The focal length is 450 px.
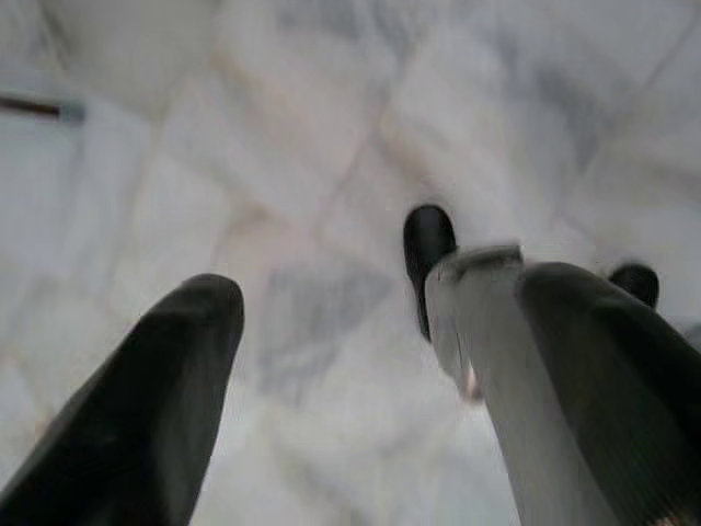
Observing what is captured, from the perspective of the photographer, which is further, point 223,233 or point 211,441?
point 223,233

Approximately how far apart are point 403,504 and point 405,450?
0.085m

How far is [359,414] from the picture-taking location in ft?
2.130

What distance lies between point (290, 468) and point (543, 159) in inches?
22.58

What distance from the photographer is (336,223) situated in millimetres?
623

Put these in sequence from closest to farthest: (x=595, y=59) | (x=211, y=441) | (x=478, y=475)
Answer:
(x=211, y=441), (x=595, y=59), (x=478, y=475)

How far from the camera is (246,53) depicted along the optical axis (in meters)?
0.610

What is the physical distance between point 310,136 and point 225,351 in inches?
22.17

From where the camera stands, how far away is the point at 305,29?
60.0 centimetres

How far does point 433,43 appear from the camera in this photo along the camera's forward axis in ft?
1.937

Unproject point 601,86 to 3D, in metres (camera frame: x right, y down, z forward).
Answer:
(0.329, -0.239, 0.582)

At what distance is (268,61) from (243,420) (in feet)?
1.698

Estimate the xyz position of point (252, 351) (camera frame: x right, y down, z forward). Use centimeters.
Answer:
(-14.8, 12.5, 65.0)

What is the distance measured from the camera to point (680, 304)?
598 mm

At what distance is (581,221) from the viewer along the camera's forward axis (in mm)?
599

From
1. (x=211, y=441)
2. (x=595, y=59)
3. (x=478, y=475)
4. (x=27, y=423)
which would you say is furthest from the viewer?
(x=27, y=423)

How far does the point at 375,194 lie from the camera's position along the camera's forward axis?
0.615 metres

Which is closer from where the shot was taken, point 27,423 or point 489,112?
point 489,112

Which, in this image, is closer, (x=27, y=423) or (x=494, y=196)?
(x=494, y=196)

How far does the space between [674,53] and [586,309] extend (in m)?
0.686

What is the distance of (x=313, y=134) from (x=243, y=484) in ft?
1.743

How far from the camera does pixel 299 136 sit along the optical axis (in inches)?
24.21

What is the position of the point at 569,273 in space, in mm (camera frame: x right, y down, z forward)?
(45, 2, 92)
